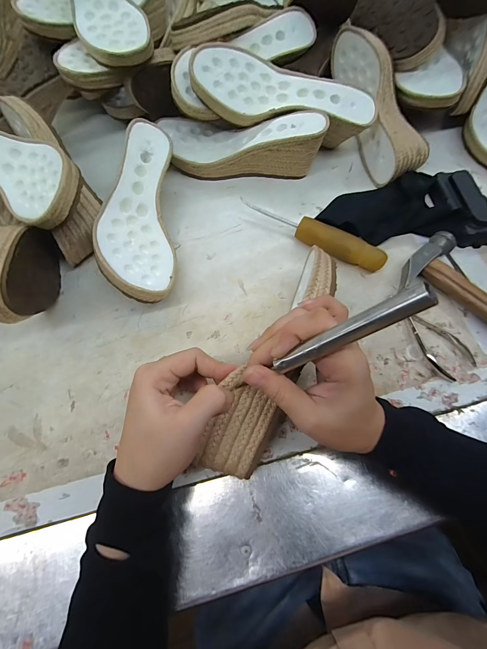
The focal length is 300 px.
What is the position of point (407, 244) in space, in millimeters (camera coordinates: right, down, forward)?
(196, -96, 356)

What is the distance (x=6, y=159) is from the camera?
1.056 feet

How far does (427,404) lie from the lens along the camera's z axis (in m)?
0.282

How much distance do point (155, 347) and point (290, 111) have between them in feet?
1.097

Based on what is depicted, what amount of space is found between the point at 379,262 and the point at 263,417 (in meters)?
0.217

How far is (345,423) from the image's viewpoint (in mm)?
195

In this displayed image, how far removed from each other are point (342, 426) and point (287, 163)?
33.7 centimetres

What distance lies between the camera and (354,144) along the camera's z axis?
43.4cm

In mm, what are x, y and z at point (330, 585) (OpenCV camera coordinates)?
(94, 282, 322)

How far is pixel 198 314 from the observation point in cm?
32.5

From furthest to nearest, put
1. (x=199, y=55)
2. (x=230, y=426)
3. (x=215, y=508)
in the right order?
1. (x=199, y=55)
2. (x=215, y=508)
3. (x=230, y=426)

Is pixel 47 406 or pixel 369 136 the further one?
pixel 369 136

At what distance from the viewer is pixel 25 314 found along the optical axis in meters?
0.283

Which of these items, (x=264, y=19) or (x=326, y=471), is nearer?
(x=326, y=471)

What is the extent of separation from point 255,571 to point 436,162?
524 mm

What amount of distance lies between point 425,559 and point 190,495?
0.332 meters

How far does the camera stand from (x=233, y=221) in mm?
379

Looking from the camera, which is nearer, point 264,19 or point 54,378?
point 54,378

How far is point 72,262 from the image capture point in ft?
1.124

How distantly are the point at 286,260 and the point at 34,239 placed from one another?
0.885 ft

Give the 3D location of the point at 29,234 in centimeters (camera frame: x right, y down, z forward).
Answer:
(-21.5, -9.0, 30.0)

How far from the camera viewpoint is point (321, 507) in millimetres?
264

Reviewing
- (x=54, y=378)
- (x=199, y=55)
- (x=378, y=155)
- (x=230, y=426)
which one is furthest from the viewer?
(x=378, y=155)
